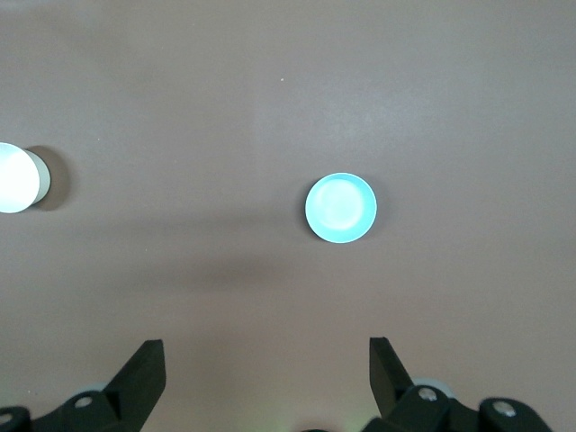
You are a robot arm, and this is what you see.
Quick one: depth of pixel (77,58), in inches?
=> 23.7 in or so.
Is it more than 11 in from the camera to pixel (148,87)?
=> Yes
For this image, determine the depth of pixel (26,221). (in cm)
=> Roughly 65.3 cm.
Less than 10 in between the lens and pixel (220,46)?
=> No
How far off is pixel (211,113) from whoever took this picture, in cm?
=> I'd say 61.0 cm.
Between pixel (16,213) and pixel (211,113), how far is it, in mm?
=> Best guess: 419 mm.
